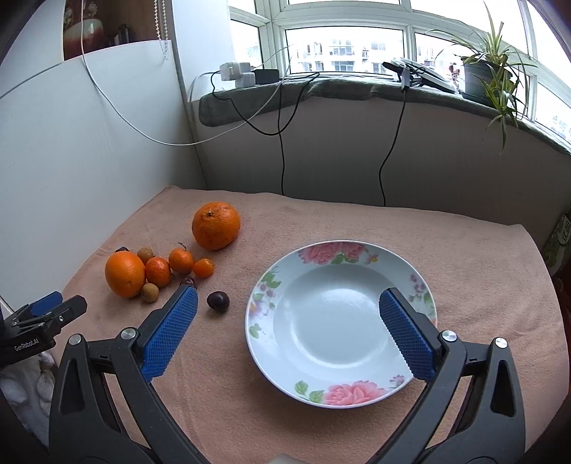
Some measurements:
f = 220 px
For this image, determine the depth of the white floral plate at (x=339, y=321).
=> 0.199 m
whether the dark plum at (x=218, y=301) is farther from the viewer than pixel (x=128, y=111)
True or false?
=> false
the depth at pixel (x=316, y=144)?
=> 0.445 m
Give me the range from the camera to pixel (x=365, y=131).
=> 0.395 m
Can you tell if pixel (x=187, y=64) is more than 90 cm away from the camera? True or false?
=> false
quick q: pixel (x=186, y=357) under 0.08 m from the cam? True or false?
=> false
